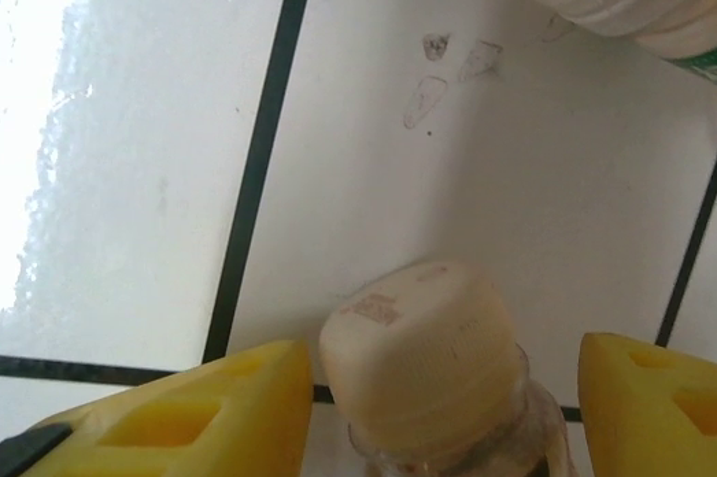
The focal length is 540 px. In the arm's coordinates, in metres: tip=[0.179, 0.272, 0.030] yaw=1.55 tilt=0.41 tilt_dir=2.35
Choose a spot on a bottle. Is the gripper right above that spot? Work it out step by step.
Bottle: pixel (436, 394)
Spot straight below the gripper: (443, 359)
Gap right in the image ~ -0.002 m
Gap up in the image ~ -0.004 m
Image right, in the arm's axes = (cos(yaw), sin(yaw)) = (cos(1.55), sin(1.55)) = (0.021, 1.000)
Image up, in the arm's axes = (-sin(yaw), cos(yaw)) = (-1.000, 0.021)
Move = gap right * image right + gap up * image up = -0.002 * (0.021, 1.000) + (-0.004) * (-1.000, 0.021) = (0.004, -0.002) m
New position = tip + move = (0.179, 0.272) + (0.004, -0.002) = (0.183, 0.270) m
Distance to move = sqrt(0.004**2 + (-0.002)**2) = 0.004 m
Lined up (within 0.02 m)? 0.004 < 0.02, so yes
